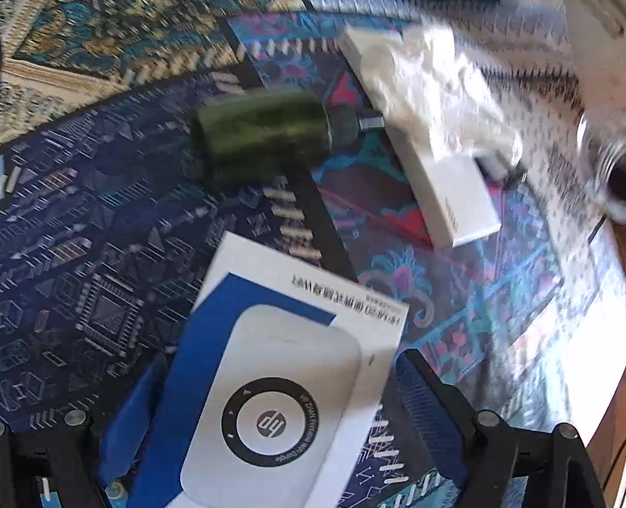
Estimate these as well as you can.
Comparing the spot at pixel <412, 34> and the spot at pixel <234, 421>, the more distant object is the spot at pixel <412, 34>.
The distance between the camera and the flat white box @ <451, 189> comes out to 156 millimeters.
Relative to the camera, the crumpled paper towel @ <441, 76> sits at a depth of 152 millimeters.
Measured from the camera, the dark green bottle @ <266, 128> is 109 millimeters away.
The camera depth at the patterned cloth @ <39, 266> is 100 millimeters.
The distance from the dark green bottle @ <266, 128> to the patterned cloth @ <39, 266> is 113 millimeters.
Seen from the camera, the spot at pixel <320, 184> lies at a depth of 148 millimeters.
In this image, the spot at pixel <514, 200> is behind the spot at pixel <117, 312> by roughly 88 millimeters.
